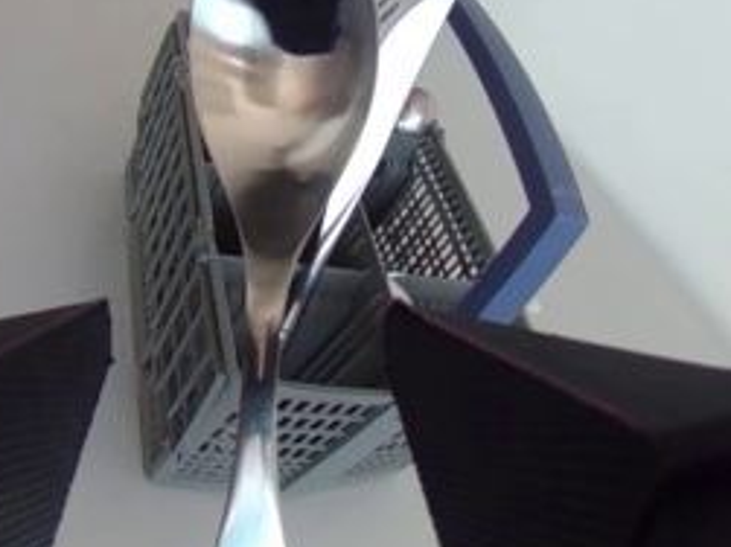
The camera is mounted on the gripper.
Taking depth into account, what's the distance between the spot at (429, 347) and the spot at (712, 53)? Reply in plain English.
About 0.676 m apart.
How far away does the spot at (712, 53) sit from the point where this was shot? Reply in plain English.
Approximately 0.619 m.
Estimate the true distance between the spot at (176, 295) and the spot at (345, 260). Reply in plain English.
It's about 0.075 m.
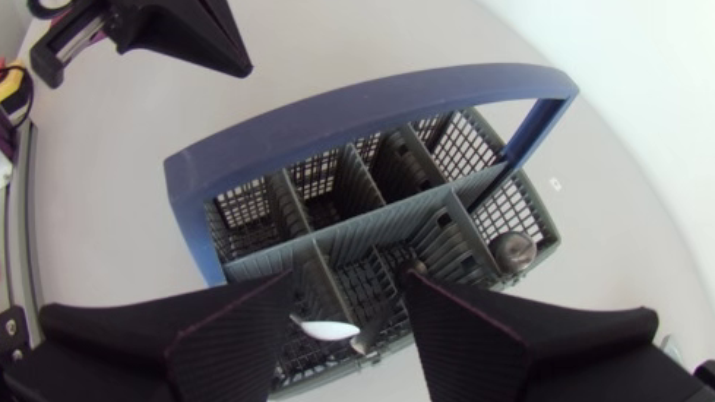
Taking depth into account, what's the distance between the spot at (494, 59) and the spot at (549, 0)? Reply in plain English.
About 0.207 m apart.
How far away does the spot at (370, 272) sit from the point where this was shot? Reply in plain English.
Approximately 0.280 m.
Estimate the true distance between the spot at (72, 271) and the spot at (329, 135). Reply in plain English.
It's about 0.325 m.
